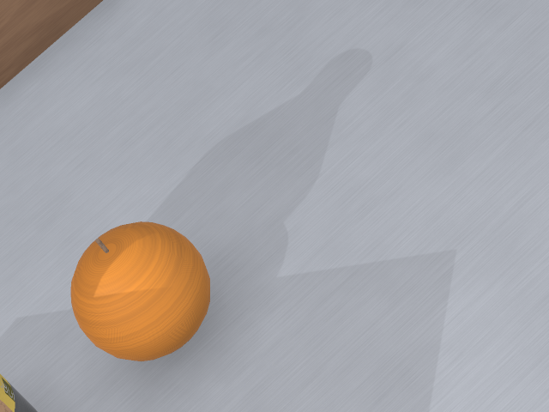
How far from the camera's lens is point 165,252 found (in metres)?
0.85

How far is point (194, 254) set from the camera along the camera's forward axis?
0.86 metres

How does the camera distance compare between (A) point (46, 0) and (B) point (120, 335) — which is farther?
(A) point (46, 0)

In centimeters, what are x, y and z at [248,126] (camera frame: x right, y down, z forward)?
(-1.7, -5.0, 99.0)

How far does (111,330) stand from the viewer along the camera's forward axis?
84.4 centimetres

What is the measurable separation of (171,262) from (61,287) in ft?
0.49

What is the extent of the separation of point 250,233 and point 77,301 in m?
0.12

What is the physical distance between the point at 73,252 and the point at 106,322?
15.6cm

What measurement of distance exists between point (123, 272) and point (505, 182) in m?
0.21

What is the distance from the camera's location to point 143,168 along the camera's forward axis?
1.01 meters

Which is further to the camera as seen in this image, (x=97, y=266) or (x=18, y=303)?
(x=18, y=303)

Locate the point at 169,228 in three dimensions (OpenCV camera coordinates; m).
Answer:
(-0.059, 0.013, 0.871)

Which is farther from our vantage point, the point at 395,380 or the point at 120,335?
the point at 120,335

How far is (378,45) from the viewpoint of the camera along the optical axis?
38.66 inches

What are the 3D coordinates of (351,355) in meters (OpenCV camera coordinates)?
(0.040, 0.078, 0.817)

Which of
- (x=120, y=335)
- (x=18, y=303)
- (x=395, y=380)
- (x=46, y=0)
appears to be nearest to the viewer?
(x=395, y=380)

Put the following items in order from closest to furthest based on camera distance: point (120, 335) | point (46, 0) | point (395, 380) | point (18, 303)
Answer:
point (395, 380) < point (120, 335) < point (18, 303) < point (46, 0)

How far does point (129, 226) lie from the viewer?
867mm

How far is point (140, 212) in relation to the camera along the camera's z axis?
0.98 metres

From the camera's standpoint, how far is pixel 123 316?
0.84 m

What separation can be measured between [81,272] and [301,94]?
0.682 ft

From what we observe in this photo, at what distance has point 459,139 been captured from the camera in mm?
888

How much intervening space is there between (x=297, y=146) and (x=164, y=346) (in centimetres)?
16.8
